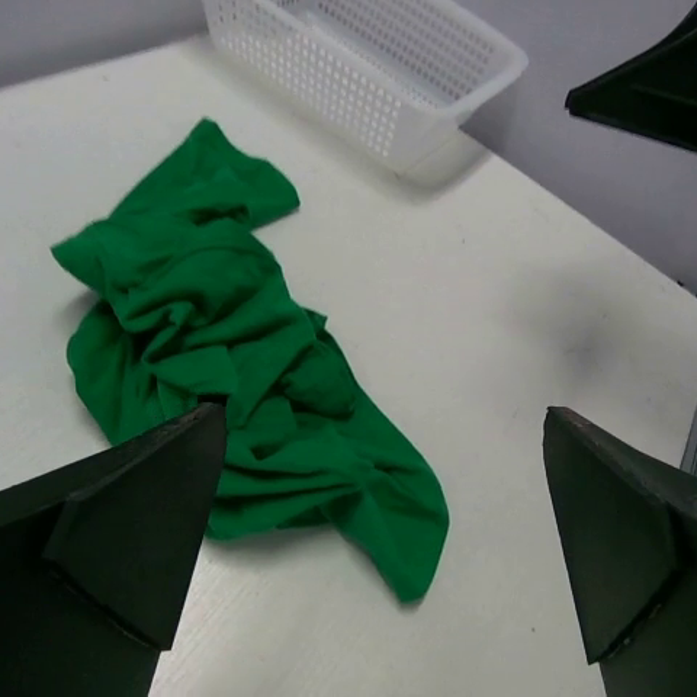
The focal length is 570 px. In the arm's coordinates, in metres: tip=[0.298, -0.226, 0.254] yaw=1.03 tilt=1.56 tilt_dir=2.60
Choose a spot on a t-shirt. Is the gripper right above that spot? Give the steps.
T-shirt: at (231, 371)
Spot straight below the gripper: (245, 629)
Gap right in the picture ≈ -0.041 m
Gap up in the picture ≈ 0.130 m
Picture right, in the arm's axes = (cos(yaw), sin(yaw)) = (cos(1.03), sin(1.03)) = (0.515, 0.857)
Picture up, in the arm's axes = (-sin(yaw), cos(yaw)) = (-0.857, 0.515)
Move = gap right * picture right + gap up * picture up = -0.041 * (0.515, 0.857) + 0.130 * (-0.857, 0.515) = (-0.133, 0.032) m
Goal = tip + move = (0.298, -0.226) + (-0.133, 0.032) = (0.165, -0.194) m
Length of the move = sqrt((-0.133)^2 + 0.032^2) = 0.137 m
Lined up (within 0.02 m)? 0.137 >= 0.02, so no
